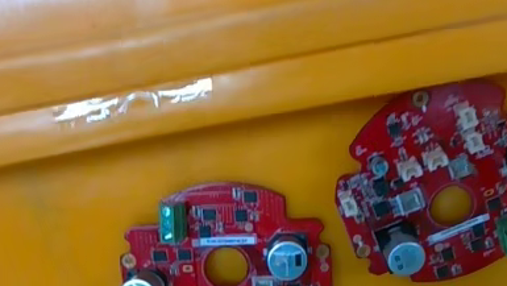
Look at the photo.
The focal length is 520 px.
### Give your best guess for how wide the green terminal block at column 173, row 222 is.
1.1 cm.

### Give the true size of the green terminal block at column 173, row 222 along its longest axis.
1.6 cm.

### Along the viewing direction, how far away is the green terminal block at column 173, row 222?
21.4 cm.

